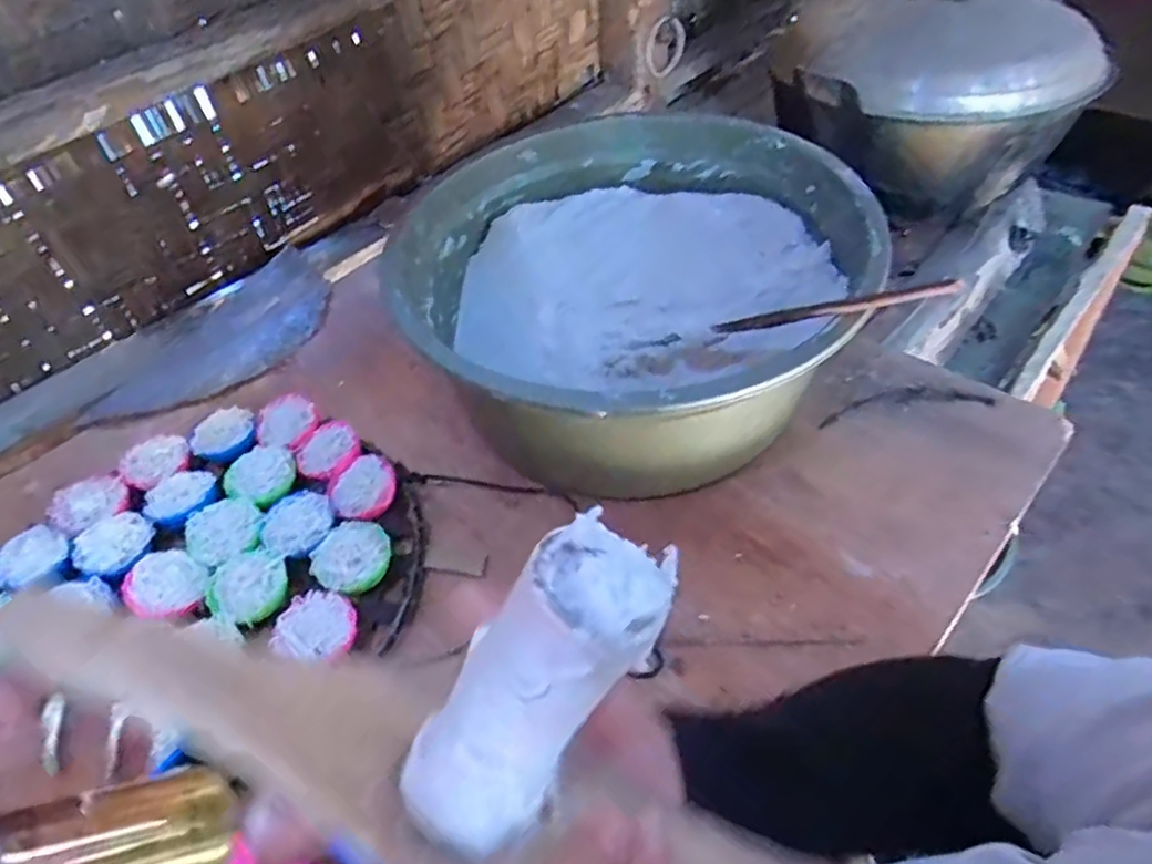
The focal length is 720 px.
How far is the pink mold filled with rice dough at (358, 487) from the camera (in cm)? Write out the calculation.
Endpoints: (327, 487), (398, 487)
Real size ≈ 6.1 cm
Apparent size = 398 - 327 = 71 px
Distance = focal length × real size / apparent size = 720 × 6.1 / 71 = 61.9 cm
